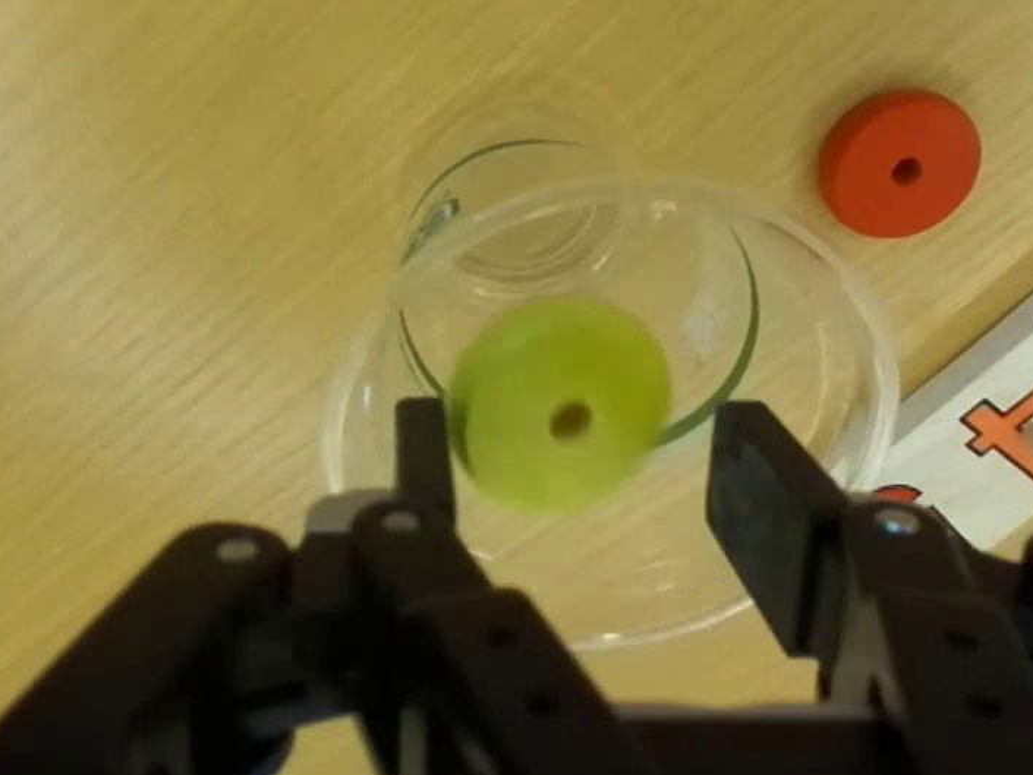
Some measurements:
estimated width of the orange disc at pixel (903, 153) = 0.038 m
